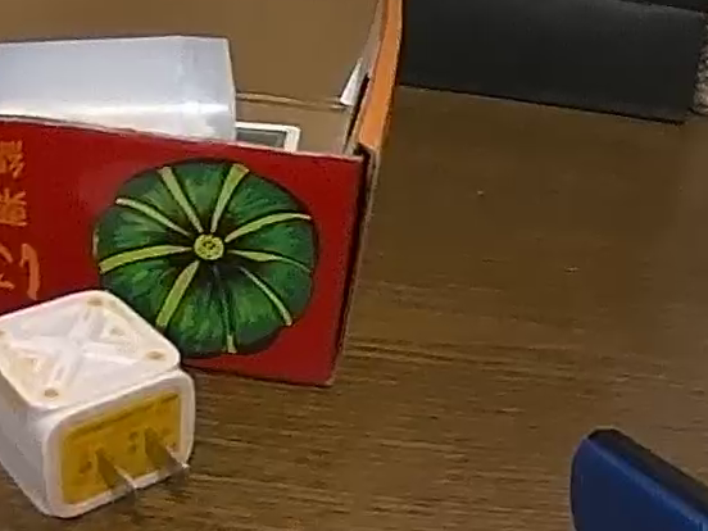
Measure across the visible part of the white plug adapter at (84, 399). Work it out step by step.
Real span ≈ 5.0 cm
Edge pixels: (44, 303), (124, 495)
Span in the image = √((124 - 44)² + (495 - 303)²) = 208 px
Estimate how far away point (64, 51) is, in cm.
30.8
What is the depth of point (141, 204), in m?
0.243
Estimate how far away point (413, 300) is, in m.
0.311
